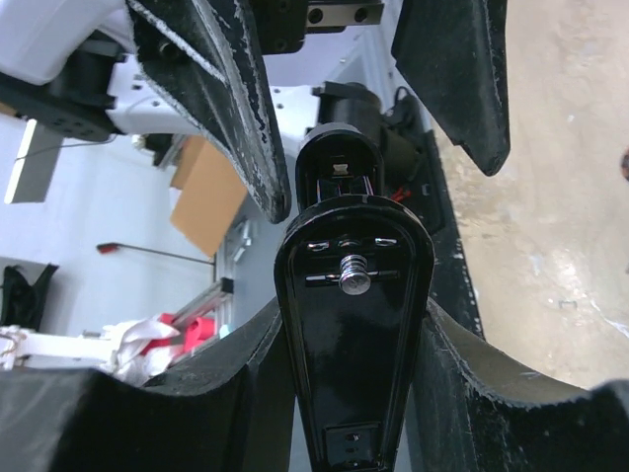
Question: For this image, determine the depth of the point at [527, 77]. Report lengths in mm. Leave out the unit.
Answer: 418

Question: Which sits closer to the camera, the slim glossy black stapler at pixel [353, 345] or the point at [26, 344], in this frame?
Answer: slim glossy black stapler at pixel [353, 345]

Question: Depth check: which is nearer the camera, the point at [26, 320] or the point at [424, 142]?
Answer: point at [424, 142]

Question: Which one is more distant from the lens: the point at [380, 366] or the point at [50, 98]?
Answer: point at [50, 98]

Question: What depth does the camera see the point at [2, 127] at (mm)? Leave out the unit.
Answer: 2576

